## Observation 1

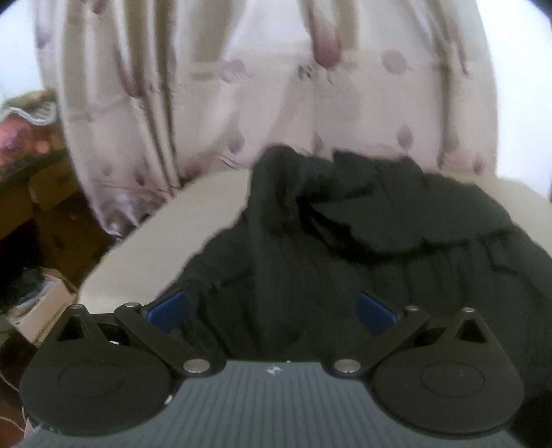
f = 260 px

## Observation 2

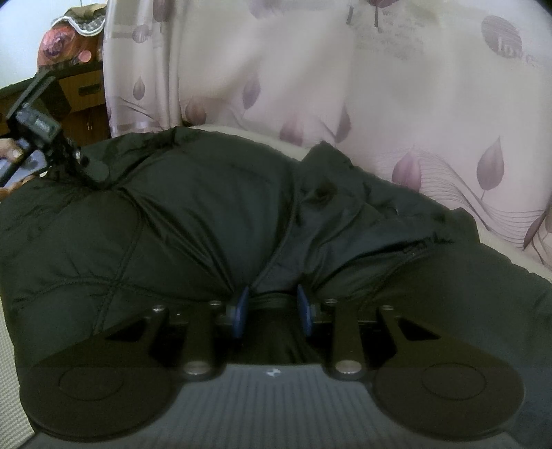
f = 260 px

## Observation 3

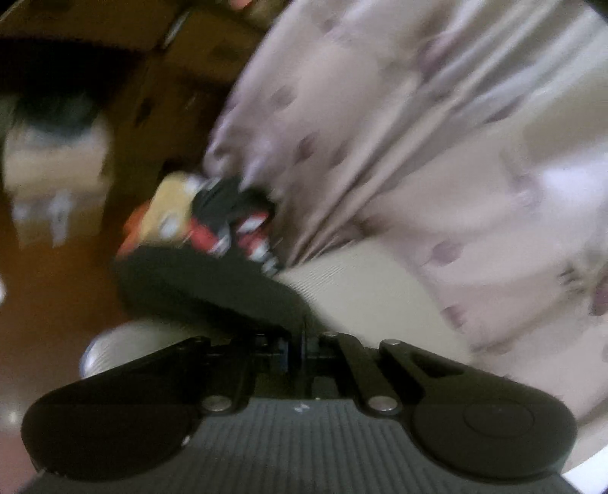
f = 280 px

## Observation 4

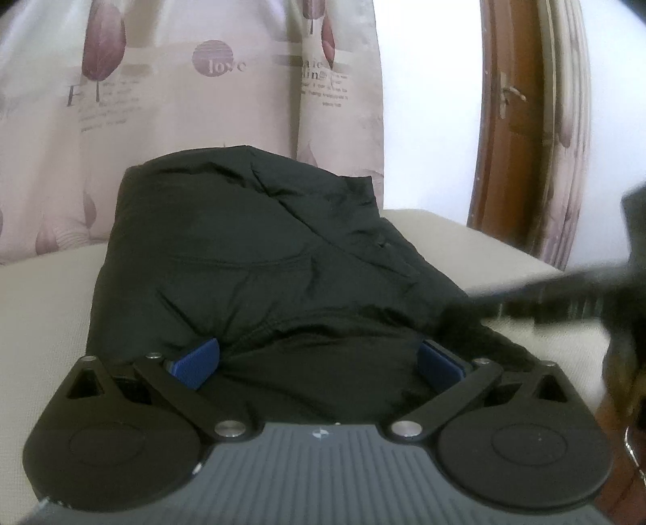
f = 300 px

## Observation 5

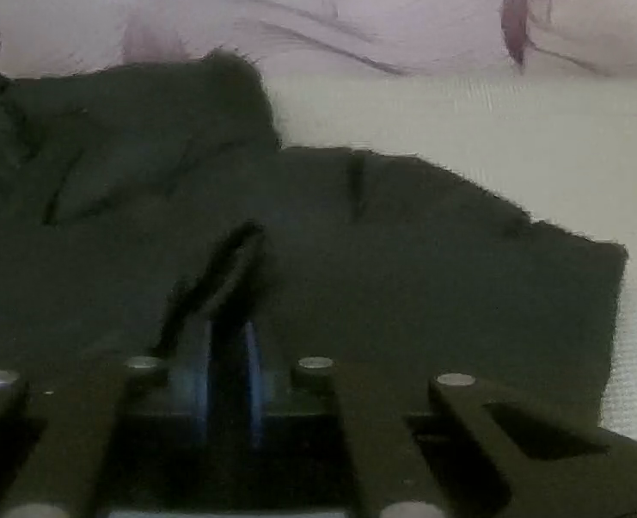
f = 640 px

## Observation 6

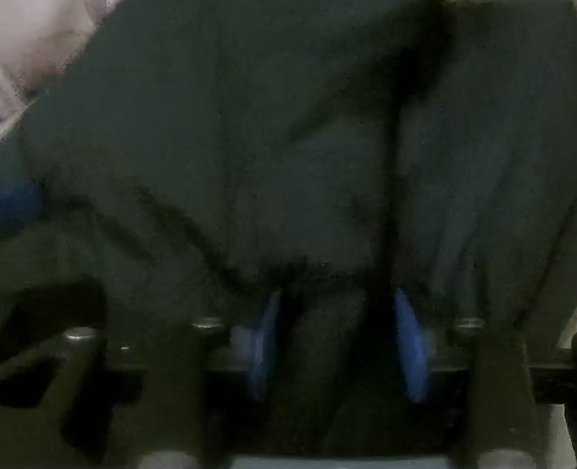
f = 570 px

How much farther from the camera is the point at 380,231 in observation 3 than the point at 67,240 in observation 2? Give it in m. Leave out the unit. 0.455
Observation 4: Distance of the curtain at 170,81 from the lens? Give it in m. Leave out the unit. 0.358
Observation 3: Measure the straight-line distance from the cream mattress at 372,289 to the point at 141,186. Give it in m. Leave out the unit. 0.676
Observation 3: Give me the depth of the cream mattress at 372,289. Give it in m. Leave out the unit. 0.457
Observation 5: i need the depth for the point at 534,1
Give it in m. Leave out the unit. 0.355
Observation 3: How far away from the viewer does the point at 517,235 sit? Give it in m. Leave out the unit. 0.461
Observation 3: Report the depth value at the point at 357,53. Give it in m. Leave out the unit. 0.540
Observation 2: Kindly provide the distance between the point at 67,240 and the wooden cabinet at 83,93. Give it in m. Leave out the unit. 0.888
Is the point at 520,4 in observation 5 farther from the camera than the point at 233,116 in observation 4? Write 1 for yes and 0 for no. 0
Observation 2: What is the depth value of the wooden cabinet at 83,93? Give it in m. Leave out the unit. 0.627
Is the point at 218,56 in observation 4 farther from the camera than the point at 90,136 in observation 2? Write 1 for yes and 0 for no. 0
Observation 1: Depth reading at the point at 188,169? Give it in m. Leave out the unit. 0.788
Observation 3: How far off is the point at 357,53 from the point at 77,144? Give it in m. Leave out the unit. 0.708
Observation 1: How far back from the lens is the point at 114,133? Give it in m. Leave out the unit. 0.778
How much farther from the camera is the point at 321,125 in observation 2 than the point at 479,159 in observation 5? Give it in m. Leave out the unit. 0.071
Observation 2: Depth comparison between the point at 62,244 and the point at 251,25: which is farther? point at 251,25
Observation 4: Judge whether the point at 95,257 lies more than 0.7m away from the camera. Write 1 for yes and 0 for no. 0
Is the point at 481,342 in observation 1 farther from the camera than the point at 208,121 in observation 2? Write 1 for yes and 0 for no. 0
